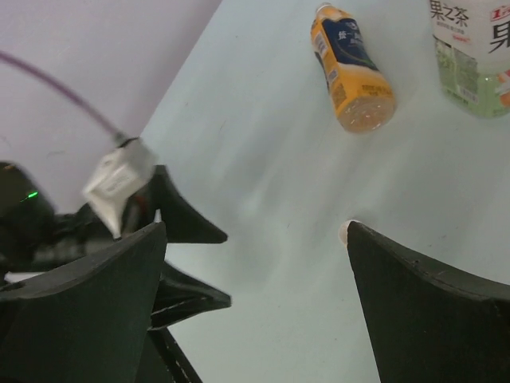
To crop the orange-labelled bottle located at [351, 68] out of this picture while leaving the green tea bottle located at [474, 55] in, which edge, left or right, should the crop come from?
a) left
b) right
a) left
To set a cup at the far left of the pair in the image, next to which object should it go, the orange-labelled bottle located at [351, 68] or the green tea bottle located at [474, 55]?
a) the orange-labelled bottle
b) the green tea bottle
a) the orange-labelled bottle
